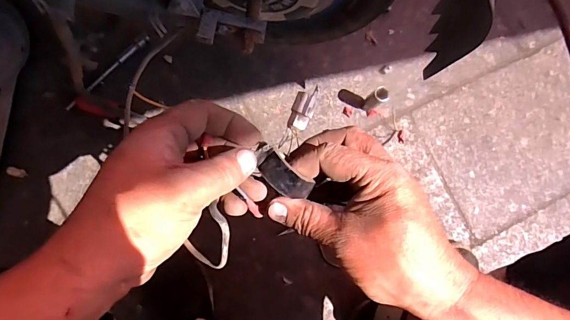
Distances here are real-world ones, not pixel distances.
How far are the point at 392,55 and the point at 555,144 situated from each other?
0.401 m

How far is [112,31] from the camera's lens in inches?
27.70

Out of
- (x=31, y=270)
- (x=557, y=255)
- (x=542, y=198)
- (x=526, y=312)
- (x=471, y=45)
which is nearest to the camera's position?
(x=31, y=270)

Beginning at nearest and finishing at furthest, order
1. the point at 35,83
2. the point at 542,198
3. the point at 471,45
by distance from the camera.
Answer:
the point at 471,45 → the point at 35,83 → the point at 542,198

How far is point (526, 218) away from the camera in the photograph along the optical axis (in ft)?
2.590

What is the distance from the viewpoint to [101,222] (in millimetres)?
198

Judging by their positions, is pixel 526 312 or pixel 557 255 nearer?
pixel 526 312

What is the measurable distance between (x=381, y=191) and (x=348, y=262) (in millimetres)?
51

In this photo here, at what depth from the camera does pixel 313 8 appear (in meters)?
0.543

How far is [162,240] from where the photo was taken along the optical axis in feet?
0.668

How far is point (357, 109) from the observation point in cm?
77.2

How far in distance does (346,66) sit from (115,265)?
66.6 centimetres

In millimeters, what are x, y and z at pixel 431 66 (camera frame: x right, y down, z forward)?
(205, -130, 533)

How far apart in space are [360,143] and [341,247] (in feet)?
0.289

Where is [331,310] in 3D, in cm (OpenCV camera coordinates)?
(8.8, 28.6, 70.5)

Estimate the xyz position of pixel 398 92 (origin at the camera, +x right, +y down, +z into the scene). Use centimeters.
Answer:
(23.3, -13.9, 78.4)

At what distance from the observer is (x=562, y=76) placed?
854 millimetres

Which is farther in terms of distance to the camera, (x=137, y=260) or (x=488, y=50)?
(x=488, y=50)

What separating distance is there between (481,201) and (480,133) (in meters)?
0.143

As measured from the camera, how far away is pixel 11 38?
2.250 feet

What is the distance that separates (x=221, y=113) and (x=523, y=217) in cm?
76.5

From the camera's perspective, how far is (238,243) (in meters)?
0.688

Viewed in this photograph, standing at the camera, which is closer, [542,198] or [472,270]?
[472,270]
